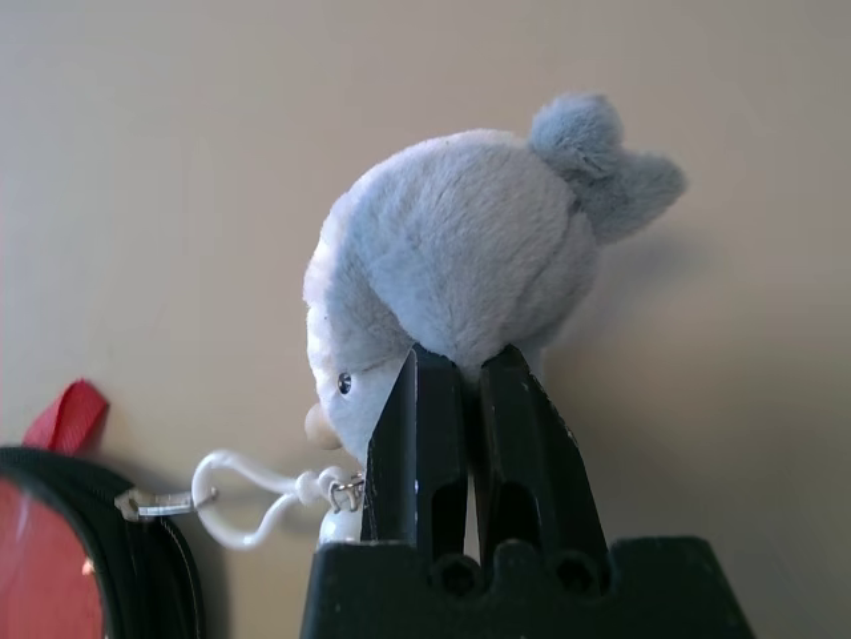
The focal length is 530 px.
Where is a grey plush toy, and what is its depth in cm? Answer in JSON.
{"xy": [459, 249], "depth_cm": 10.8}
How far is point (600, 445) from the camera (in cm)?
14.2
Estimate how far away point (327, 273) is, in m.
0.119
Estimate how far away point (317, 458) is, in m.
0.158
